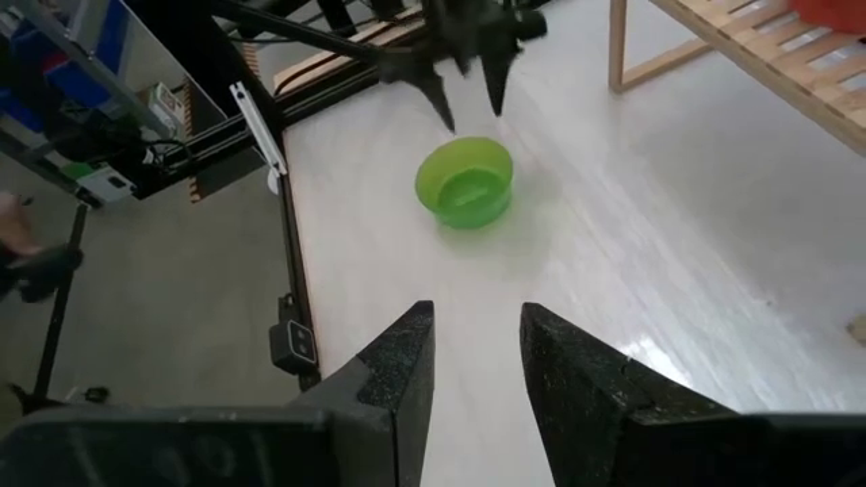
the green bowl at x=467, y=169 width, estimated (inches) = 5
